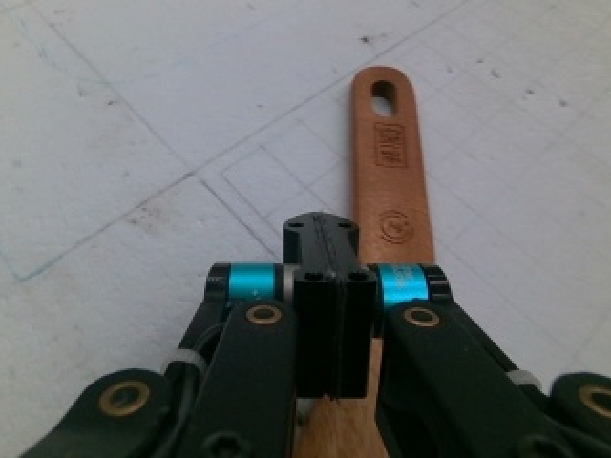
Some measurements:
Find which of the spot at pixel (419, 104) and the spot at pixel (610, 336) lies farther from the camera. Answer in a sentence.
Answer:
The spot at pixel (419, 104) is deeper.
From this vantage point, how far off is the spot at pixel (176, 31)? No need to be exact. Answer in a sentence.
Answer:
That's 18 centimeters.
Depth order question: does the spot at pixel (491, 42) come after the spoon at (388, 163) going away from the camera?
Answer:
yes
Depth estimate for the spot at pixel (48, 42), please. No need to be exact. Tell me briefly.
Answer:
Approximately 17 centimeters.
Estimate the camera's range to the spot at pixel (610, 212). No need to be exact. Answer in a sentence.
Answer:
It's about 16 centimeters away.
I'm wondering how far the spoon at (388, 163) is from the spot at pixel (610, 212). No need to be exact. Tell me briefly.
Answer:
Just about 8 centimeters.
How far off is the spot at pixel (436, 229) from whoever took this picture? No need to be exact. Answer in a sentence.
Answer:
The spot at pixel (436, 229) sits about 14 centimeters away.
